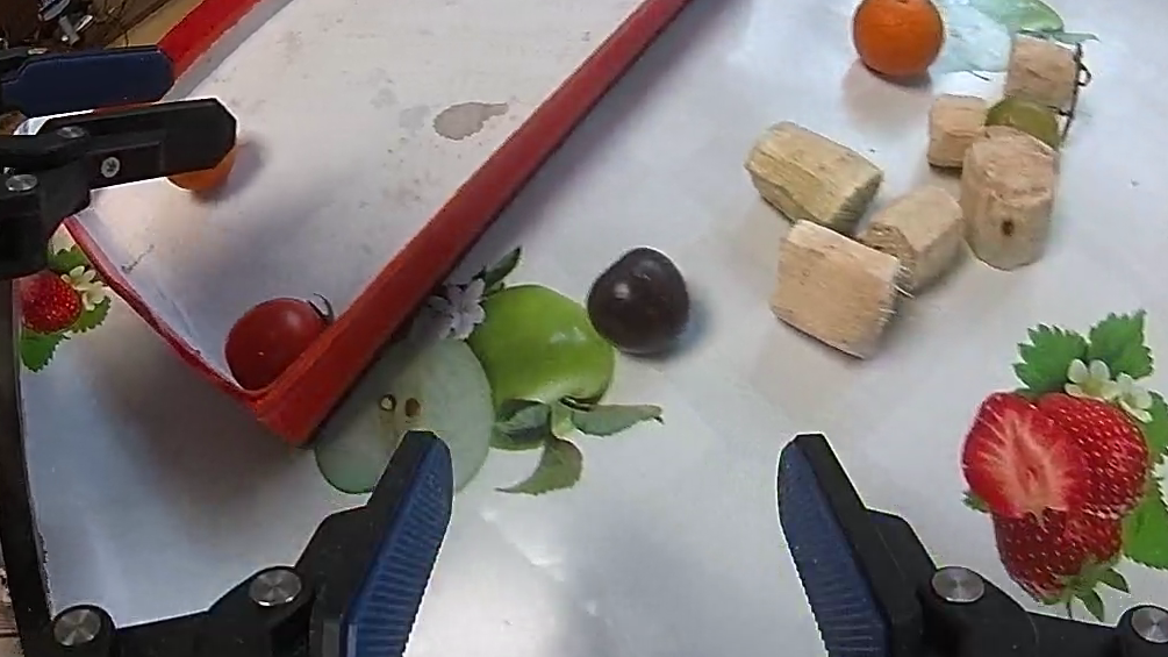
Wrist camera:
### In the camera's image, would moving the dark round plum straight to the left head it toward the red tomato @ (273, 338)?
yes

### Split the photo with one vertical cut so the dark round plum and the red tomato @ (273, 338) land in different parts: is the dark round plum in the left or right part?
right

